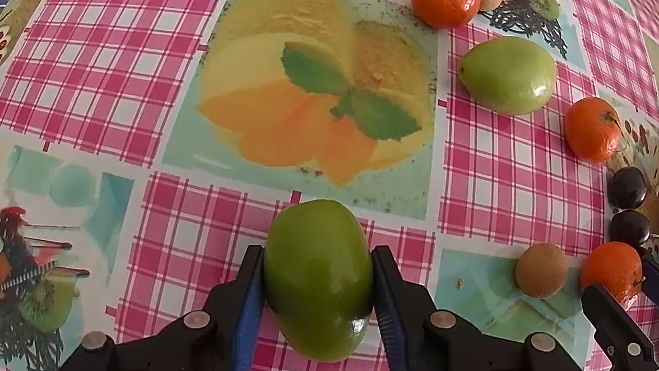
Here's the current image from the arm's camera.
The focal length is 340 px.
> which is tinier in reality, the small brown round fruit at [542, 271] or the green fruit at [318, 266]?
small brown round fruit
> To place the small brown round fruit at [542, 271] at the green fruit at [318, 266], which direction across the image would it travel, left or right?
left
